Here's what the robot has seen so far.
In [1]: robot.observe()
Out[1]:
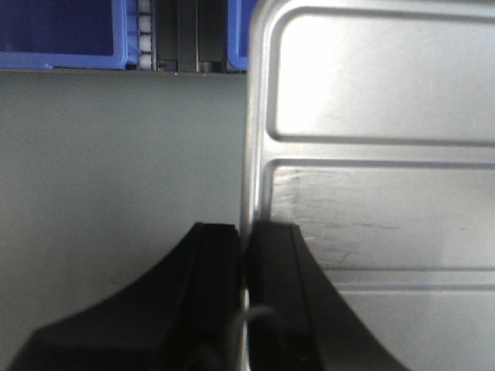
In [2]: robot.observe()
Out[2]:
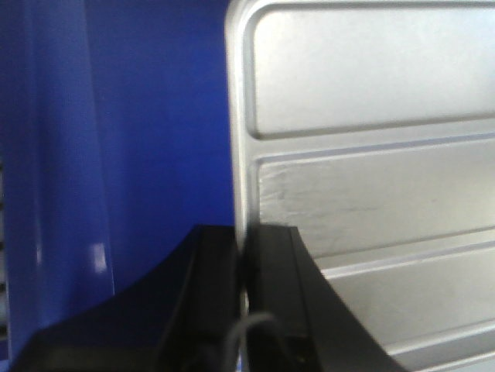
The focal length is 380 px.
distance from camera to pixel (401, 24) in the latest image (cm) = 12.8
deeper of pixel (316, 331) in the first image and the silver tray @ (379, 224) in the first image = silver tray @ (379, 224) in the first image
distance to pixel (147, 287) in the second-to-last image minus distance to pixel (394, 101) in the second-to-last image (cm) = -4.6
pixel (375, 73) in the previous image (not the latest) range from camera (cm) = 12.0
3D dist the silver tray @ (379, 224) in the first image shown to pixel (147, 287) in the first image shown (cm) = 8.7
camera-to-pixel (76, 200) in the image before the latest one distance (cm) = 93.1
